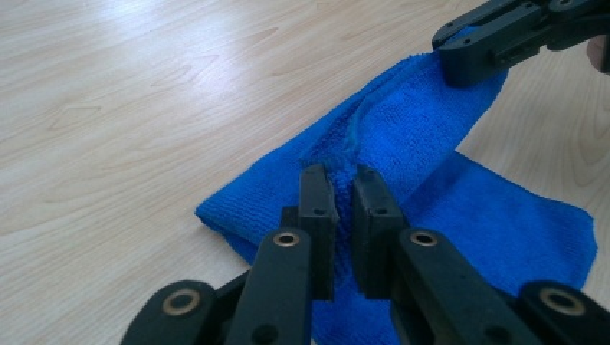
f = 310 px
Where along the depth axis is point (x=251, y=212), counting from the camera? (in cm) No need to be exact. I'd say 12cm.
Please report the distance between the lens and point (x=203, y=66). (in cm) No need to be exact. Approximately 25cm.
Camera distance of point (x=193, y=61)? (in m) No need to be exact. The depth is 0.25m.
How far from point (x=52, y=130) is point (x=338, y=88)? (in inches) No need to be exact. It's about 8in.
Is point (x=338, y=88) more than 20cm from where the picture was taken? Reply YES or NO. YES
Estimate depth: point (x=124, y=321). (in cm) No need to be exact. 14cm.
